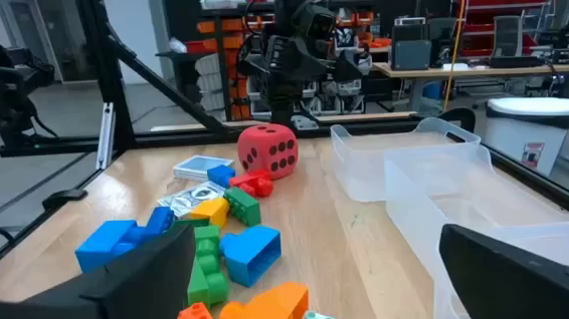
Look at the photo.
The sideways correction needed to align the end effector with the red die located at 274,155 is 32 millimetres left.
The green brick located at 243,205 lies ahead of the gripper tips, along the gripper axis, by 247 millimetres.
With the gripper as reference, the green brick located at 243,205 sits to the left.
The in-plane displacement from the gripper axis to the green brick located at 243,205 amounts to 64 millimetres left and 102 millimetres down.
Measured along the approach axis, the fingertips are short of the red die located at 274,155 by 359 millimetres.
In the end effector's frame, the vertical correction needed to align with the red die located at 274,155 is 75 millimetres down.
